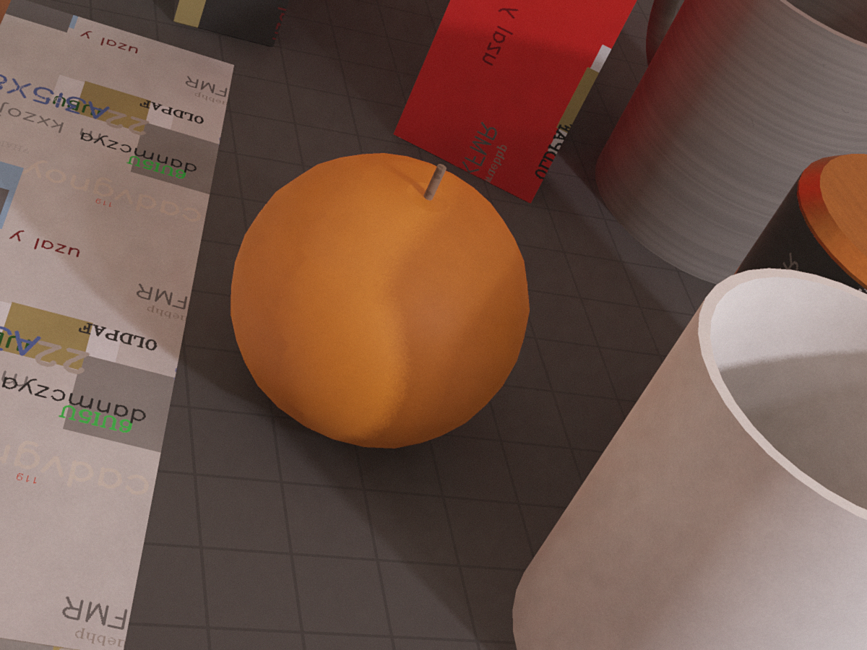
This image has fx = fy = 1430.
- sensor-to-spot at <544, 432> distance: 44 centimetres
- depth reading for the spot at <329, 206>: 37 centimetres
- the spot at <826, 481> depth from viewpoint: 38 centimetres
- farther item, the spot at <400, 608> vs the spot at <132, 265>: The spot at <132, 265>
- the spot at <802, 494> distance from lens: 29 centimetres
- the spot at <431, 29> camera depth: 60 centimetres
- Distance (the spot at <329, 206>, the spot at <400, 608>): 11 centimetres
